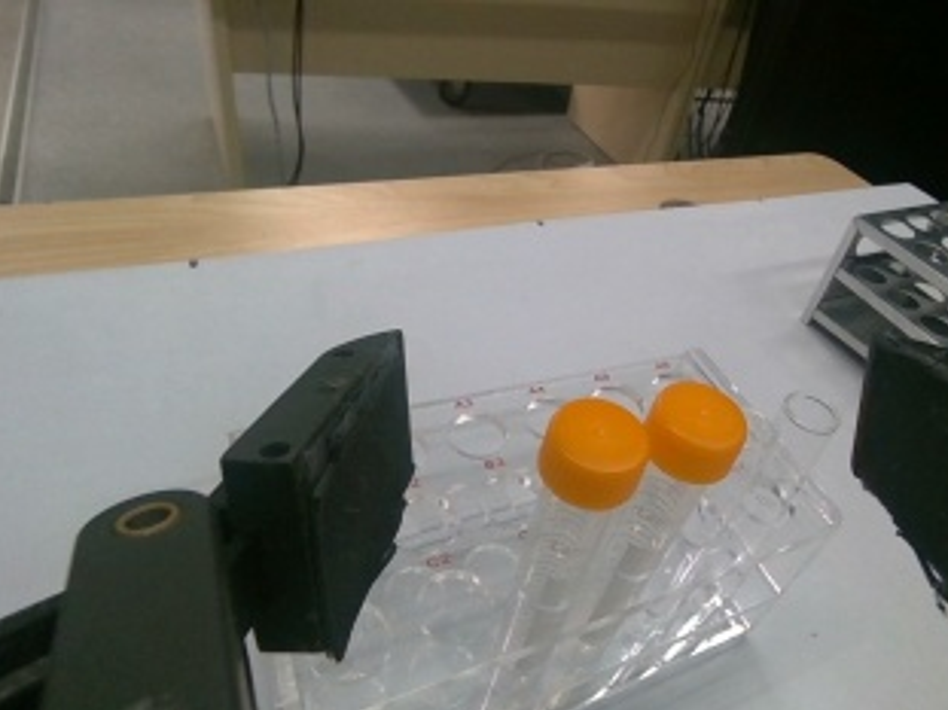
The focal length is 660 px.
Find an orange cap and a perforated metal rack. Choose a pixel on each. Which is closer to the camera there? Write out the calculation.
Orange cap: at (595, 437), depth ≈ 12.9 cm
Perforated metal rack: at (931, 275), depth ≈ 32.8 cm
Depths: 12.9 < 32.8
Answer: orange cap
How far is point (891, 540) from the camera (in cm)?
28.7
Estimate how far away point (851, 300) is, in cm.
38.2
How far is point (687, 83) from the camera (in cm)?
177.3
